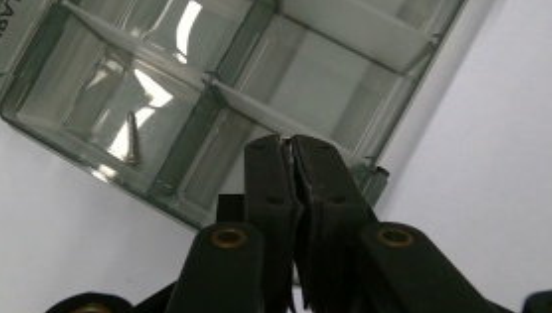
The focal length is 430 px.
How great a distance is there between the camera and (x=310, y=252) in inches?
3.20

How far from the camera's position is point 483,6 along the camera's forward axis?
195 millimetres

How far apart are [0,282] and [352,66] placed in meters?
0.188

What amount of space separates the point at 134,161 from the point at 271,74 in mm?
73

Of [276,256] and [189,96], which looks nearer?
[276,256]

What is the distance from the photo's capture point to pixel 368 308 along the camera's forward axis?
74mm

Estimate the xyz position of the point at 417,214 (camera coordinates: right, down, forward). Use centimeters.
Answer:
(6.1, 2.6, 18.8)

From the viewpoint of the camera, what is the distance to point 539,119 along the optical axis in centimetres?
19.0

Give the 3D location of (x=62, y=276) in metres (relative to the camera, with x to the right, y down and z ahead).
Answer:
(-0.097, 0.055, 0.189)

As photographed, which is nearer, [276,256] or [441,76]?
[276,256]

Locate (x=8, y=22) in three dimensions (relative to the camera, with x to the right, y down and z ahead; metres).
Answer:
(-0.113, -0.057, 0.179)

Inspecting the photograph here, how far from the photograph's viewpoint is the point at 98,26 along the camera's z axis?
16.5 centimetres

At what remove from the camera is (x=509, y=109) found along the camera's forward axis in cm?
19.1

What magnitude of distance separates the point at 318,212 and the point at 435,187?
12.5 centimetres

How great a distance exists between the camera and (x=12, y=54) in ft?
0.581

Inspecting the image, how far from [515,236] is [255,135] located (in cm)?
12.0

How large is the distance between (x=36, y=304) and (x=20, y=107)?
0.297 ft

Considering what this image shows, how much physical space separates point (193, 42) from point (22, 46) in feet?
0.234

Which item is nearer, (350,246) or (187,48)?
(350,246)

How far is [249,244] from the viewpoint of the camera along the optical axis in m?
0.069

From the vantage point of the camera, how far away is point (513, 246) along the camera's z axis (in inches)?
7.32
